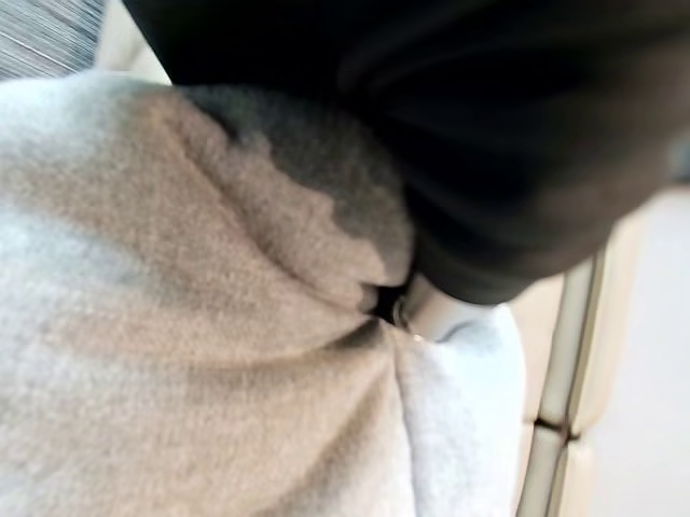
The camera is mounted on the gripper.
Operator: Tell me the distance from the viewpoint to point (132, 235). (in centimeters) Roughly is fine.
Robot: 7
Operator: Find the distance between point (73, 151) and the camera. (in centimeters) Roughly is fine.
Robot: 6
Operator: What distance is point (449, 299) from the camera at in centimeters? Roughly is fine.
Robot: 8
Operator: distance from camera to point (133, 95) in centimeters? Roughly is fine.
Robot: 7
